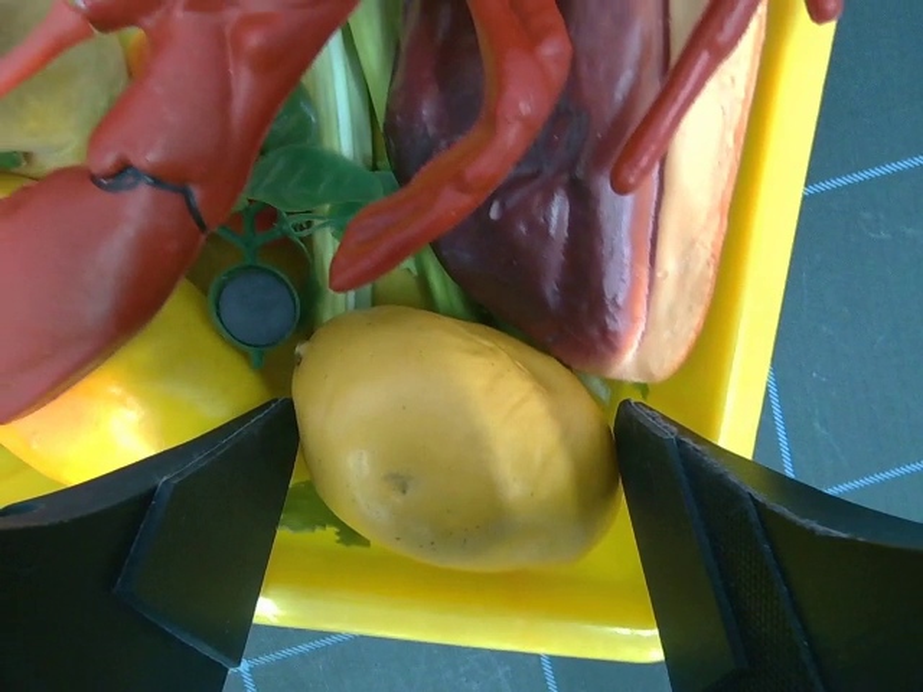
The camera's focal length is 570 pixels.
[INFO] fingertip closer (the red lobster or the yellow tray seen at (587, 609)): The yellow tray
